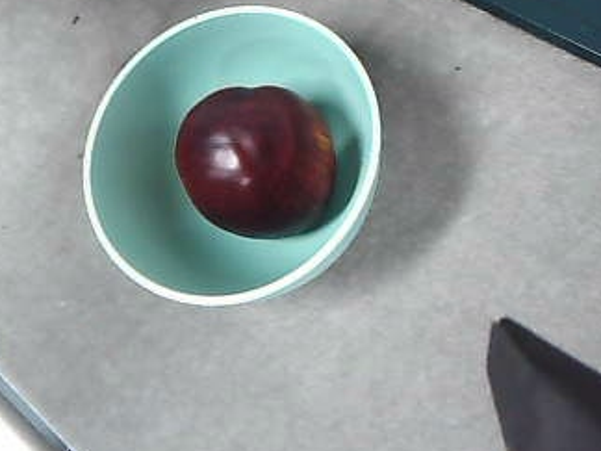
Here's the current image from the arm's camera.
the plum located at (256,160) distance to camera:
30.3 cm.
camera-nearest of the spot at (154,414) and the spot at (2,114):
The spot at (154,414).
foreground pick, the spot at (371,327) vs the spot at (4,125):
The spot at (371,327).
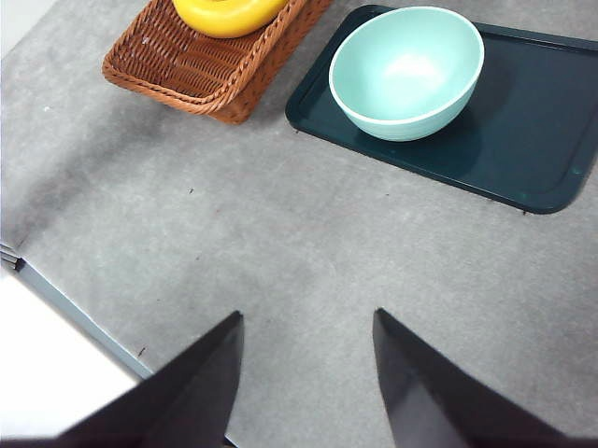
the bowl located at (409,70) distance to camera:
38.4 cm.
foreground pick, the spot at (59,310) vs the tray located at (523,141):
The tray located at (523,141).
